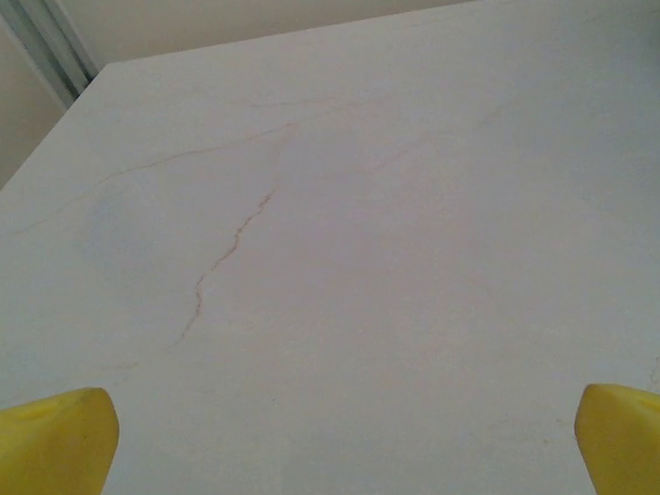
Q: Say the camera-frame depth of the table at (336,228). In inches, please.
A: It's 9.1 in away.
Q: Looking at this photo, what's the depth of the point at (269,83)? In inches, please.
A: Approximately 13.8 in.
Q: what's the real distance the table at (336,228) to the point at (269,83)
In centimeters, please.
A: Approximately 17.4 cm.
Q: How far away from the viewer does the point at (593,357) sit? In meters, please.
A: Close to 0.161 m.
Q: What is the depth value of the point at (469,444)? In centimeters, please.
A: About 15.0 cm.
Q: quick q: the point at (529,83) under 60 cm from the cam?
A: yes
